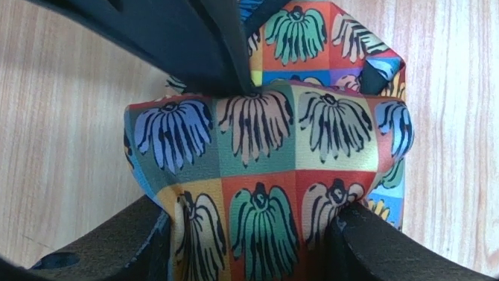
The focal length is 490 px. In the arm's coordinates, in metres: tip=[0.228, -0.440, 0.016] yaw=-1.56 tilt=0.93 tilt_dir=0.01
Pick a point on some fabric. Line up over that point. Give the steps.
Fabric: at (251, 163)
Where the gripper would land: (250, 171)
Error right in the image ≈ 0.000 m
Error up in the image ≈ 0.005 m
Image right, in the arm's axes = (cos(yaw), sin(yaw)) = (cos(-1.56), sin(-1.56)) = (0.011, -1.000)
Image up, in the arm's axes = (-sin(yaw), cos(yaw)) = (1.000, 0.011)
Move = error right × image right + error up × image up = 0.000 × (0.011, -1.000) + 0.005 × (1.000, 0.011) = (0.005, 0.000) m
Target = tip + move = (0.228, -0.440) + (0.005, 0.000) = (0.233, -0.440) m
Length of the move = √(0.005² + 0.000²) = 0.005 m
Lined up already (within 0.02 m)? 0.005 < 0.02, so yes
